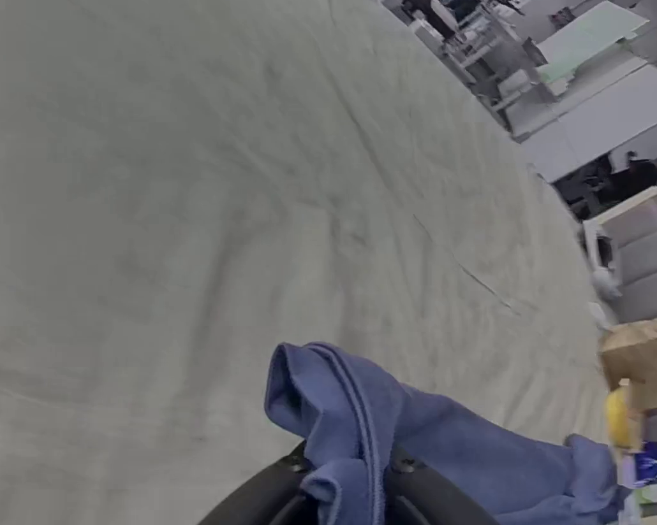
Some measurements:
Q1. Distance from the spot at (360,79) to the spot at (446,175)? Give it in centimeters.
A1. Approximately 17.9 centimeters

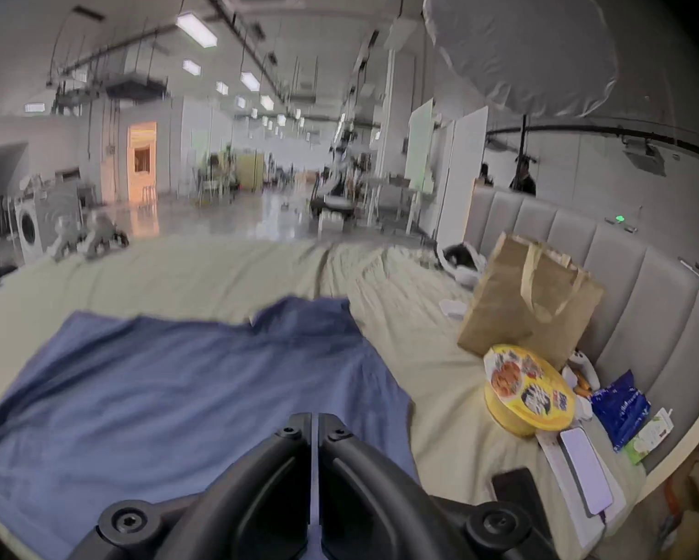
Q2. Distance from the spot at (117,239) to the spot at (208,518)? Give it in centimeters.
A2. Approximately 119.2 centimeters

